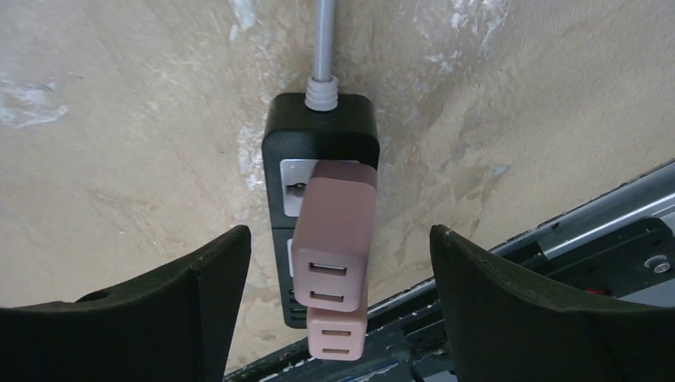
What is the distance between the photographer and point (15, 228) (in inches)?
8.13

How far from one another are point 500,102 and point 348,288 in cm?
11.4

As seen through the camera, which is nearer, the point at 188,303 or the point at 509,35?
the point at 188,303

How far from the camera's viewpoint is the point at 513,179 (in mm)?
195

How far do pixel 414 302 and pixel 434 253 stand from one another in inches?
5.99

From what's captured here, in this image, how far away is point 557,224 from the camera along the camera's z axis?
227 millimetres

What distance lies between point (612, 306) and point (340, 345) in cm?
11.4

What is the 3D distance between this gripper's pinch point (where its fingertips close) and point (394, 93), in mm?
68

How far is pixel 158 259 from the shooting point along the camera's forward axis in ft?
0.754

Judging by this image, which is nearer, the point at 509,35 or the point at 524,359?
the point at 524,359

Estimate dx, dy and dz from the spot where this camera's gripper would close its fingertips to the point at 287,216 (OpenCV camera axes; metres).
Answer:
(-0.025, -0.006, 0.016)

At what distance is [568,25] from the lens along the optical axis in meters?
0.141

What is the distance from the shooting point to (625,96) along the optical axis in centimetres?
16.3

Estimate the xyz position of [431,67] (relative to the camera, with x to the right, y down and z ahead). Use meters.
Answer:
(0.038, -0.057, 0.151)

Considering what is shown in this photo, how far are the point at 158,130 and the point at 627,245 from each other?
291 mm

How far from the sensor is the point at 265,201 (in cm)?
19.9

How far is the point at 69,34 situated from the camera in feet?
0.447

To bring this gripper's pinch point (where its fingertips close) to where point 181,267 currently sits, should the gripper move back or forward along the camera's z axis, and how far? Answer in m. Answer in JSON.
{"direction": "back", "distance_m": 0.052}

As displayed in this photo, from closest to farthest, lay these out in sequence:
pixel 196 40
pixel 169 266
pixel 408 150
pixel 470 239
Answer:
pixel 169 266 → pixel 196 40 → pixel 408 150 → pixel 470 239

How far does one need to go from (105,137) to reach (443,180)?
176 millimetres

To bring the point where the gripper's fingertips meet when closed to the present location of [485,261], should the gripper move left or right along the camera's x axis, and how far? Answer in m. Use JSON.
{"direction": "right", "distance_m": 0.043}

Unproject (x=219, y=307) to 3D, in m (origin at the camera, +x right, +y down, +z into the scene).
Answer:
(-0.040, 0.036, 0.111)

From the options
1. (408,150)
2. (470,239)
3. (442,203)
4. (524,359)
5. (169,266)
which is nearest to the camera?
(524,359)

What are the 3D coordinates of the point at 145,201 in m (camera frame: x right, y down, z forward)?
(-0.113, 0.003, 0.196)

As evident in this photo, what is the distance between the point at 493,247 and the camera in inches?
9.38

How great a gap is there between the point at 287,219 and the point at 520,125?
0.409 ft

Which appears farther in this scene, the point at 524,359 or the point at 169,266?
the point at 169,266
